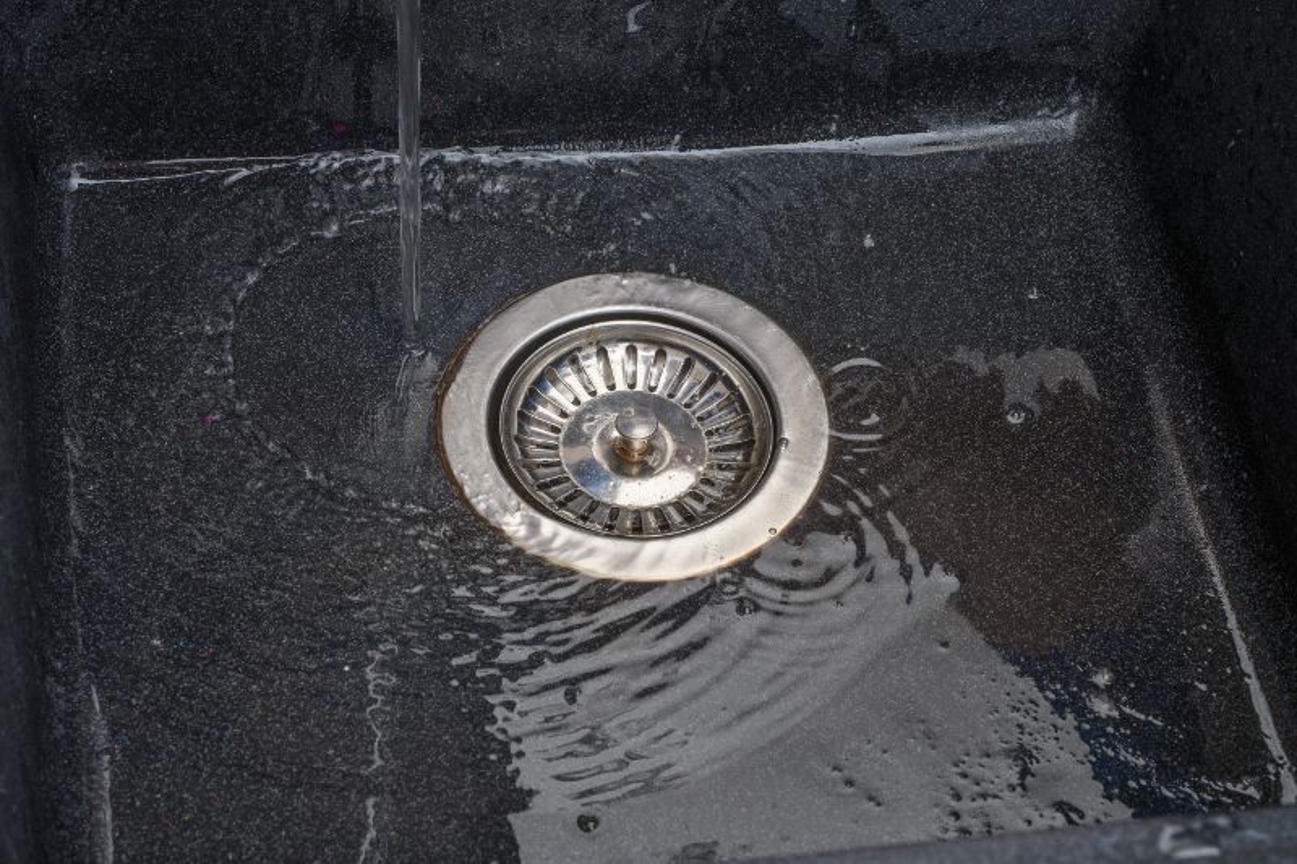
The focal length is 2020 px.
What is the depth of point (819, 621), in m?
0.542
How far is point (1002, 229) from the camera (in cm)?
62.2
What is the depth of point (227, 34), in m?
0.588
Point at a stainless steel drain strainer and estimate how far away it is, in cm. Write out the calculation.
Pixel: (636, 427)
Edges: (441, 410), (827, 440)
Apparent span = √((827 − 441)² + (440 − 410)²) = 387 px
Actual span ≈ 11.3 cm
Depth = focal length × actual span ÷ apparent span = 2020 × 11.3 ÷ 387 = 59.0 cm
